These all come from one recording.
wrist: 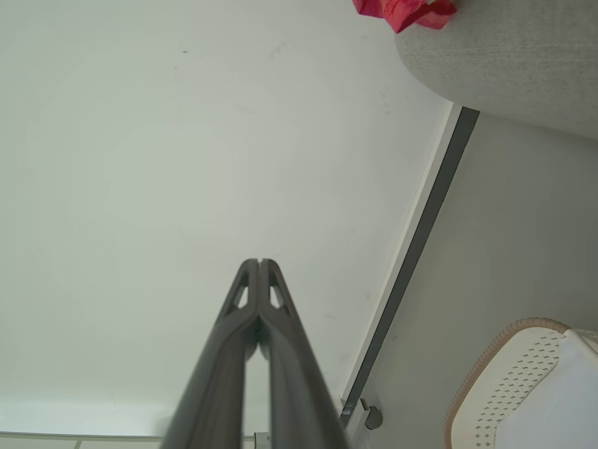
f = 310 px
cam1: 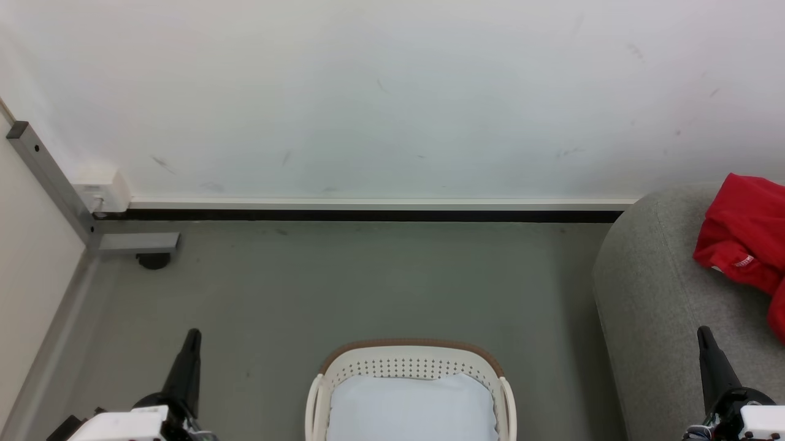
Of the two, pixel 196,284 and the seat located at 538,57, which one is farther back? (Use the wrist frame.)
That would be pixel 196,284.
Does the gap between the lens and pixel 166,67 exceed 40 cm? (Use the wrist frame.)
Yes
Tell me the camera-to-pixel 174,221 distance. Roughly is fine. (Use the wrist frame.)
About 67 cm from the camera.
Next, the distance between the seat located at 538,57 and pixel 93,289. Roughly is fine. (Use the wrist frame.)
I get 89 cm.
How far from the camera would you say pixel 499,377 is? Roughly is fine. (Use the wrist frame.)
It's roughly 45 cm from the lens.
